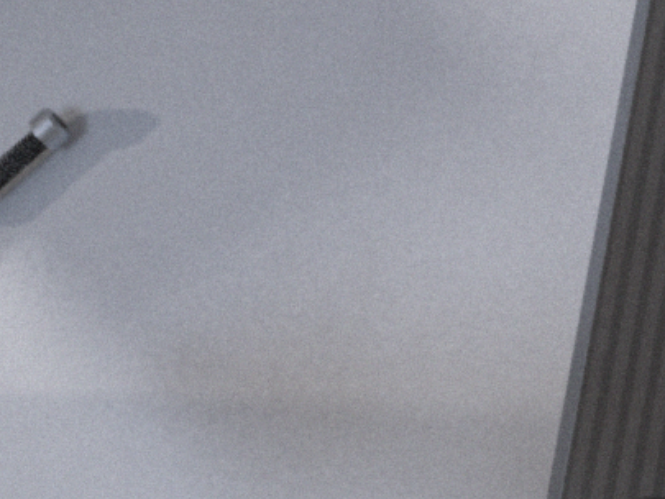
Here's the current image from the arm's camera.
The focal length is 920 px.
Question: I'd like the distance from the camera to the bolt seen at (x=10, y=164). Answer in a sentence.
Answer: I'd estimate 18.5 cm.

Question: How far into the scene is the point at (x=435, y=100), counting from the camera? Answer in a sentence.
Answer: The point at (x=435, y=100) sits about 17.0 cm away.

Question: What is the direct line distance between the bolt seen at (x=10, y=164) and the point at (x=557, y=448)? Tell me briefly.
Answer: Around 11.9 cm.

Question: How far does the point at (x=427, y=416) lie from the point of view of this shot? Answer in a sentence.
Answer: It's roughly 15.9 cm from the lens.

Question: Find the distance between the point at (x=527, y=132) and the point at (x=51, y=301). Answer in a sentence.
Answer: It's about 9.8 cm.

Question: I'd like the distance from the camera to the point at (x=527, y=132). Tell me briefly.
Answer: Depth: 16.5 cm.

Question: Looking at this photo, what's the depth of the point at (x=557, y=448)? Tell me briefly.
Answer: 15.3 cm or so.

